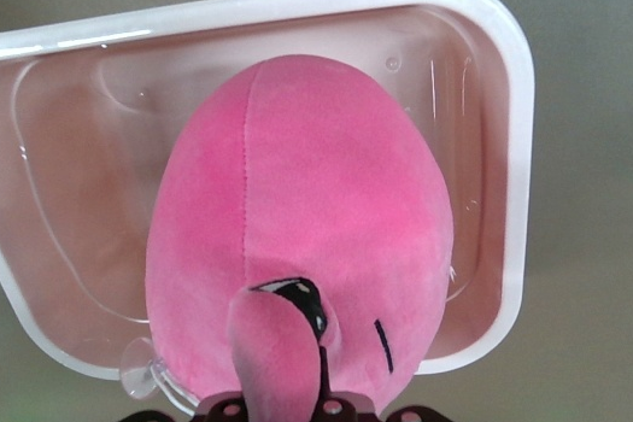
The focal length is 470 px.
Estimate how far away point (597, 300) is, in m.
0.42
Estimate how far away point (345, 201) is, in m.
0.17
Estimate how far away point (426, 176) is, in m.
0.19
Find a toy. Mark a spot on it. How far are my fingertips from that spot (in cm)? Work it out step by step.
Where the fingertips would meet: at (291, 370), depth ≈ 16.4 cm
Toy: at (302, 235), depth ≈ 16.3 cm
Forward = object depth - fingertip depth = 16.3 - 16.4 = -0.1 cm
Right of the fingertips ≈ 0.4 cm
Down from the fingertips ≈ -4.8 cm
Distance = √(forward² + right² + down²) = √((-0.1)² + 0.4² + (-4.8)²) = 4.8 cm
